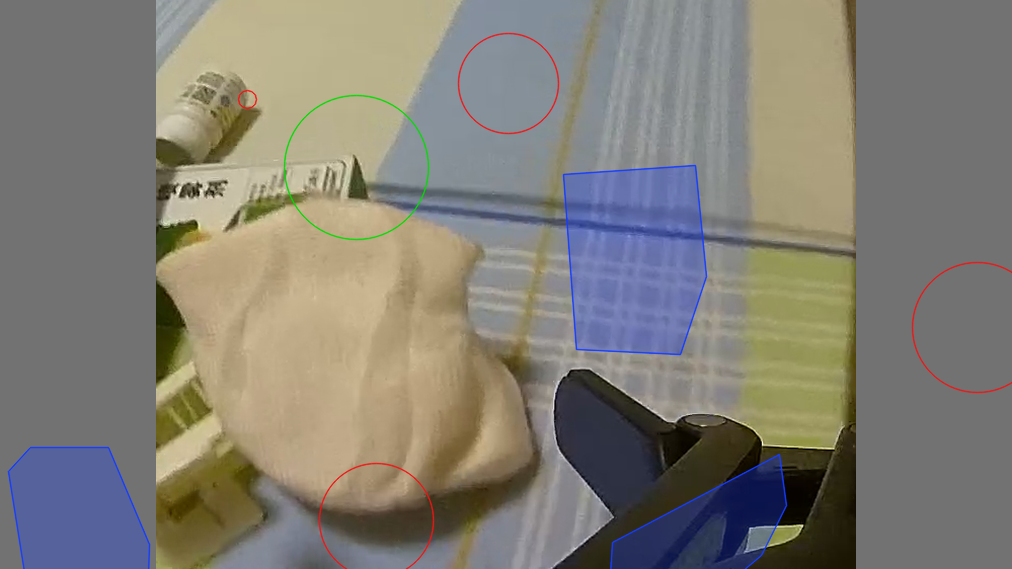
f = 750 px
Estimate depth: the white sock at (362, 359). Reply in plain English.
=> The white sock at (362, 359) sits about 0.190 meters away.
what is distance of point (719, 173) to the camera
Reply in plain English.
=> 0.289 meters.
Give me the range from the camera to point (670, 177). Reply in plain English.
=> Roughly 0.290 meters.
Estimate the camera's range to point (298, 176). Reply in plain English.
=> It's about 0.268 meters away.
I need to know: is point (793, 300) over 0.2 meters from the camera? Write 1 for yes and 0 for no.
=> 1
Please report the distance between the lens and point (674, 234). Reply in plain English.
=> Approximately 0.275 meters.
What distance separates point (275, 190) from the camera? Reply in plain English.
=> It's 0.264 meters away.
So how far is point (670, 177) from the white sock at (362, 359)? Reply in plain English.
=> Around 0.153 meters.
